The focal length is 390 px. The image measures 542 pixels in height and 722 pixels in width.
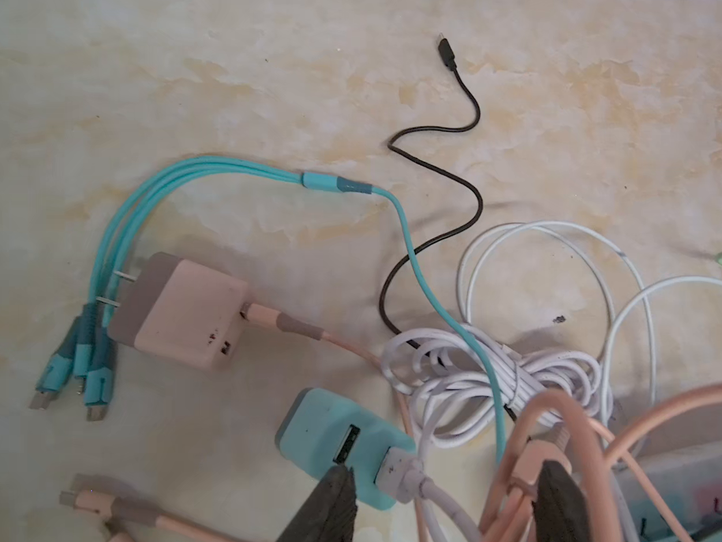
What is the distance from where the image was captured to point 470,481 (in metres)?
0.189

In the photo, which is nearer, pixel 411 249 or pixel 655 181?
pixel 411 249

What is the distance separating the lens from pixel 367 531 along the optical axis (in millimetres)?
184

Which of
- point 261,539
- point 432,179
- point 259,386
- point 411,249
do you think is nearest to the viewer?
point 261,539

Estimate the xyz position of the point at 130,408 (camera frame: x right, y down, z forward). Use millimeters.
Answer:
(-102, 59, 205)

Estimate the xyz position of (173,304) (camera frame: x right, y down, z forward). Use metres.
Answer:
(-0.081, 0.014, 0.196)

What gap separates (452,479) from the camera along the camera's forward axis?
190 millimetres

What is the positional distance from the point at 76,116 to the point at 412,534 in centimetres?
28.7

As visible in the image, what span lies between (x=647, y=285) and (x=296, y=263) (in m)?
0.227

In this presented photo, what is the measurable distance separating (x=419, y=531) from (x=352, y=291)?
11.7cm

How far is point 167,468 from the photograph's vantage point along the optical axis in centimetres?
19.5

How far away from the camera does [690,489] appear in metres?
0.159

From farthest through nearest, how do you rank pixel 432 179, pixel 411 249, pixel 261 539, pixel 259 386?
pixel 432 179 → pixel 411 249 → pixel 259 386 → pixel 261 539

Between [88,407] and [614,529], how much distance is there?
21.9 cm

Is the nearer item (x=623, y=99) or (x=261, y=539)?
(x=261, y=539)

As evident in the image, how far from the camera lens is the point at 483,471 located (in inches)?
7.51

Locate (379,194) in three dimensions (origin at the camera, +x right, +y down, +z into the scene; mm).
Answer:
(14, -46, 247)

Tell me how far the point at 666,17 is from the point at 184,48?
1.431ft

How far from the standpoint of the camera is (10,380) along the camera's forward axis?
0.690 ft

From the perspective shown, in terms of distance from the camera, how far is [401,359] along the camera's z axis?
0.686 ft

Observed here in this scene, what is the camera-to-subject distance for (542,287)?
0.744 feet

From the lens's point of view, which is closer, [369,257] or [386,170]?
[369,257]

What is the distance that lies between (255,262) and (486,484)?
0.546 feet
